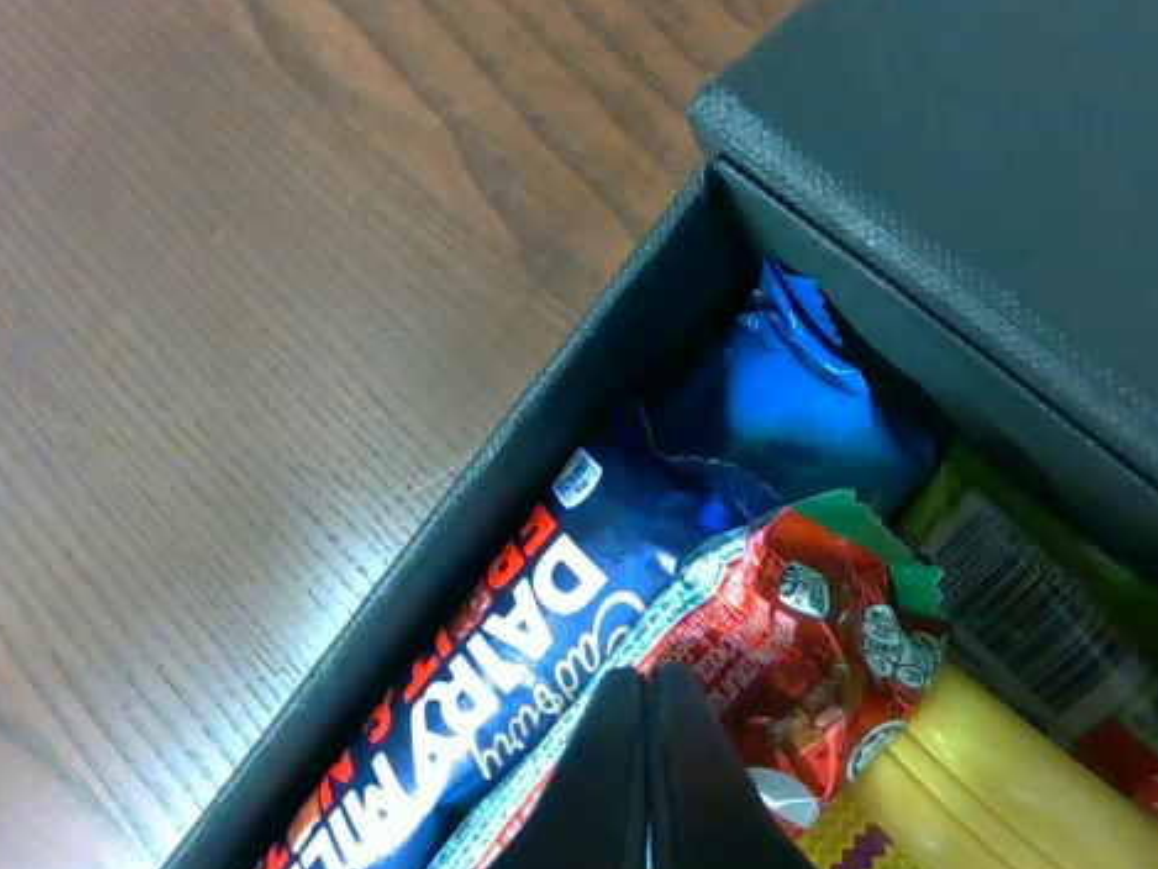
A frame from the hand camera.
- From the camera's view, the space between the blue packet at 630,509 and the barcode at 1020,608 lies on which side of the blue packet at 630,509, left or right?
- right
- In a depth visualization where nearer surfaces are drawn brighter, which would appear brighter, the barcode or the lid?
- the lid
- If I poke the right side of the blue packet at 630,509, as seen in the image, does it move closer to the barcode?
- no
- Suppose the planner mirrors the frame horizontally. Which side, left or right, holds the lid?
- left
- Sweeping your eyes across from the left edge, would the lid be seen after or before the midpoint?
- after
